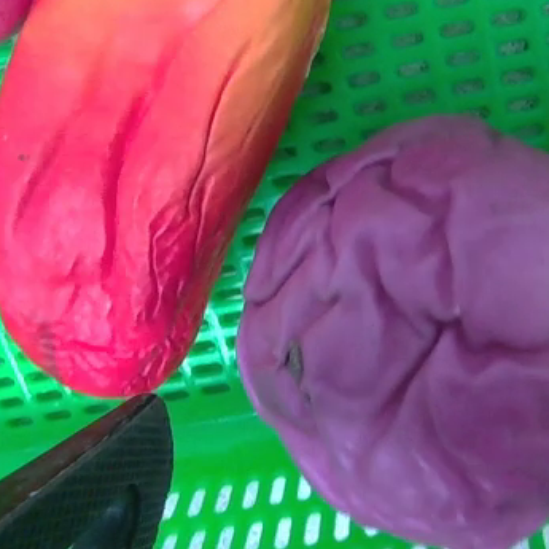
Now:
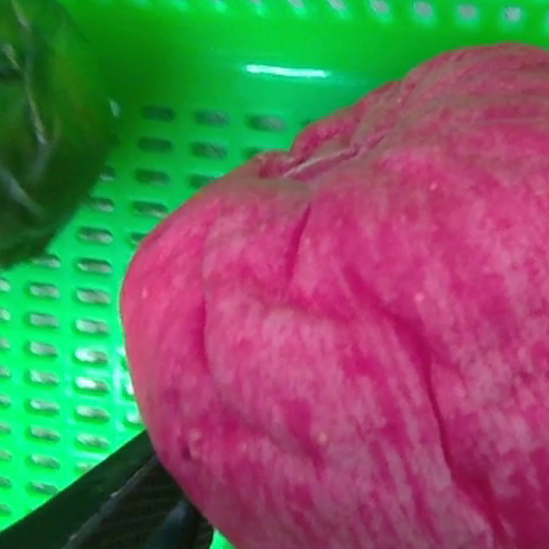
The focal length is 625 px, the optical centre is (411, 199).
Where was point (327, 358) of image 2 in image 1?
out of view
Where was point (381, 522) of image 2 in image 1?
out of view
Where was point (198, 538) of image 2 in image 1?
on the gripper
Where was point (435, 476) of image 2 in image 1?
out of view
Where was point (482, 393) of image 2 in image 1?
out of view
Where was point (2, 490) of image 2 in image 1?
out of view
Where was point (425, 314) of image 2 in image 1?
out of view
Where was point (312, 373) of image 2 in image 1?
out of view
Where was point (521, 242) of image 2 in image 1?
out of view
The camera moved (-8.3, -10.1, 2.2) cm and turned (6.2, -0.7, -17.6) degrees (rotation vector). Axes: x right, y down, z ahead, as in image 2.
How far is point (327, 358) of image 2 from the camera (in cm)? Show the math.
Same point in image 1: out of view, so can't triangulate
Depth by eye: about 6.5 cm
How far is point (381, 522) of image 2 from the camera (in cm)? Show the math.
Same point in image 1: out of view, so can't triangulate
Depth by eye: about 6.3 cm
